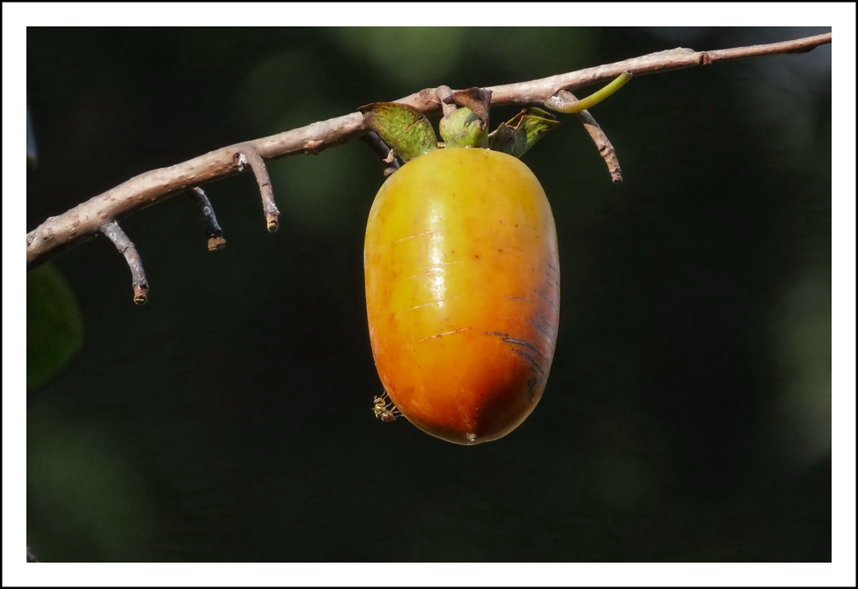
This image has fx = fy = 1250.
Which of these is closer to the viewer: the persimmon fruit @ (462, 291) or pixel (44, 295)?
persimmon fruit @ (462, 291)
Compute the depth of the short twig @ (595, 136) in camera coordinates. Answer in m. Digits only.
0.309
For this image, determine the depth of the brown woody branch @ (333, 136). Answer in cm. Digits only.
31.6
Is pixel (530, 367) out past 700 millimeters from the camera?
No
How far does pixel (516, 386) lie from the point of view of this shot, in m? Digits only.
0.288
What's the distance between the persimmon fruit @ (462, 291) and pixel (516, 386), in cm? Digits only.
2.6
